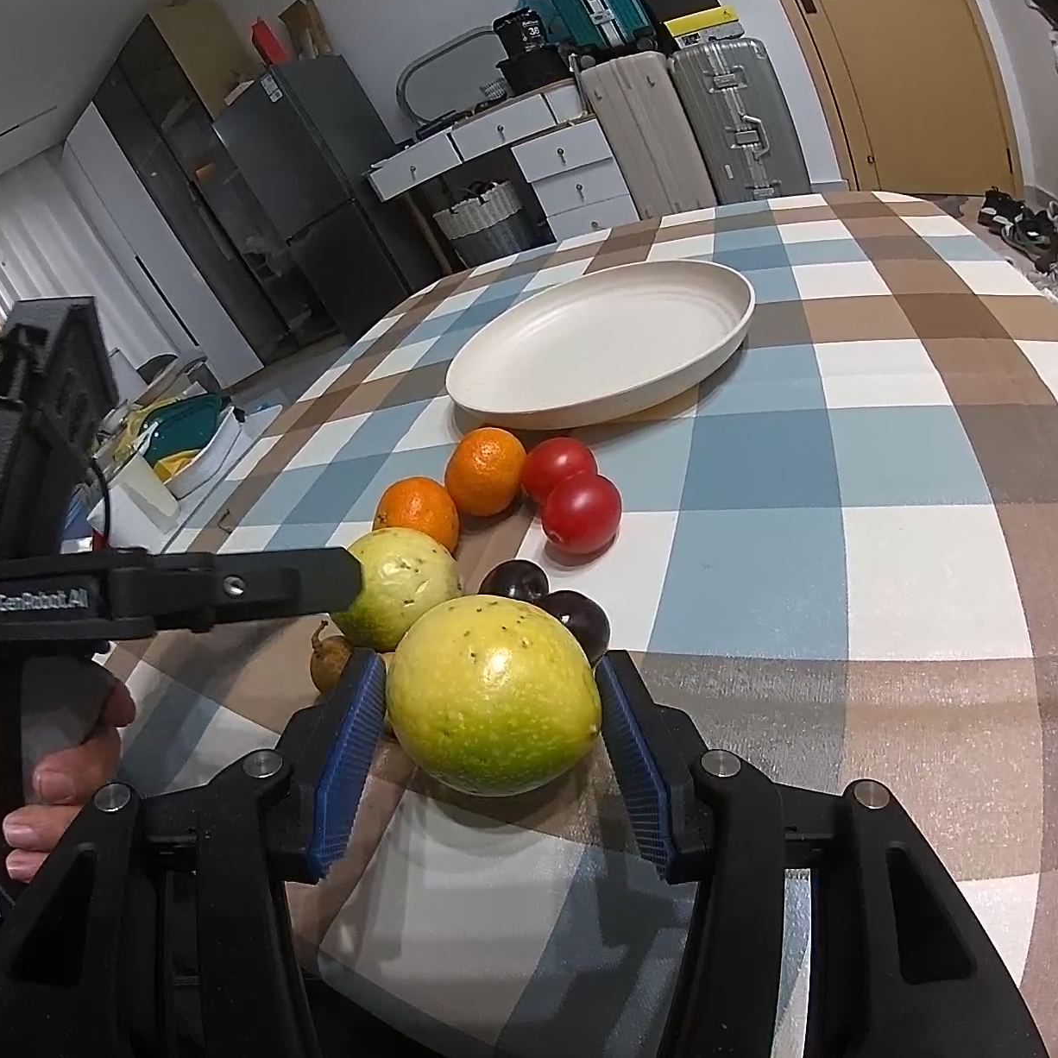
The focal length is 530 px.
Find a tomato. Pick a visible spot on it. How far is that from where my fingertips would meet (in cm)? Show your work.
Where the fingertips would meet: pixel (493, 681), depth ~ 12.9 cm
Tomato: pixel (582, 514), depth ~ 19.0 cm
Forward = object depth - fingertip depth = 19.0 - 12.9 = 6.1 cm
Right of the fingertips ~ 3.2 cm
Down from the fingertips ~ -4.4 cm
Straight-line distance = sqrt(forward**2 + right**2 + down**2) = sqrt(6.1**2 + 3.2**2 + (-4.4)**2) = 8.2 cm
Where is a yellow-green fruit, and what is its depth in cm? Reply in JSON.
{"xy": [490, 685], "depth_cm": 10.3}
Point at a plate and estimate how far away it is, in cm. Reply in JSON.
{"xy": [601, 347], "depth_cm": 32.0}
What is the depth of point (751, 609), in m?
0.156
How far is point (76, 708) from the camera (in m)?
0.127
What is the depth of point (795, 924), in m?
0.085
